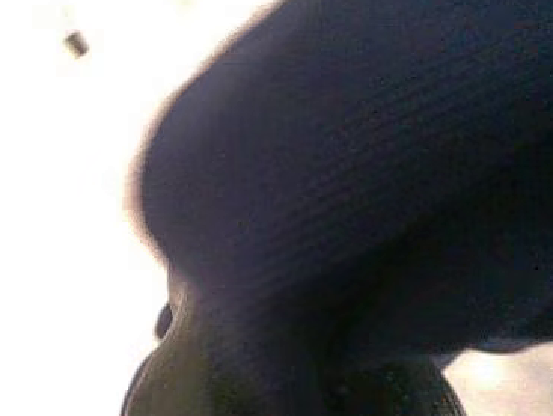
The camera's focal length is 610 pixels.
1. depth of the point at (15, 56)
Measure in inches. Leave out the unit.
33.7
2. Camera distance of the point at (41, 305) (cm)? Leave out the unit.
74.5
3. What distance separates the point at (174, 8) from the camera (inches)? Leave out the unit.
34.1
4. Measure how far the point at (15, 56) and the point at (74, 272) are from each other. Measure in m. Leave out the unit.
0.342
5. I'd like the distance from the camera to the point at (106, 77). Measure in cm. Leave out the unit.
84.0
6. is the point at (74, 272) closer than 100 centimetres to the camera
Yep.
